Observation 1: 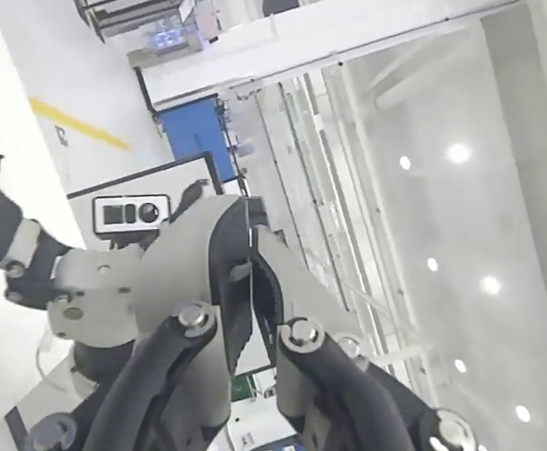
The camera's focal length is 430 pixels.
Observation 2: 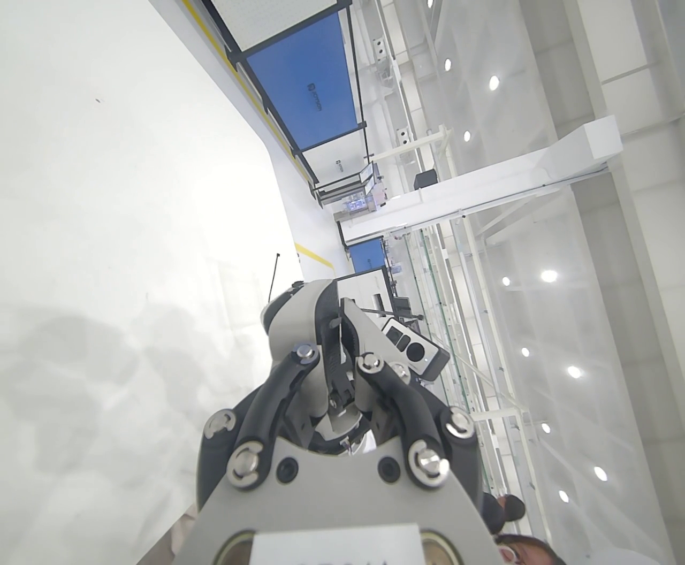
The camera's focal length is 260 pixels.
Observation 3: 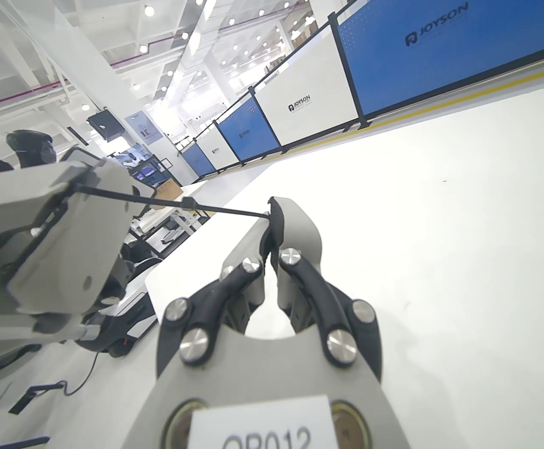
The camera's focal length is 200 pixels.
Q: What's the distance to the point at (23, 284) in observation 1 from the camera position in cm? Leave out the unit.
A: 22
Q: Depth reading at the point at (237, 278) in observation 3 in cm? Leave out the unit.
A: 8
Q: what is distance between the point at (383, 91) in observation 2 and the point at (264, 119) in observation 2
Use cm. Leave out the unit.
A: 330
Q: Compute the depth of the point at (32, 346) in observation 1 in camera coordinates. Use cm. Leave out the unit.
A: 42
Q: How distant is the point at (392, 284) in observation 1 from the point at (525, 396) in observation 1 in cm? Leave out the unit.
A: 181
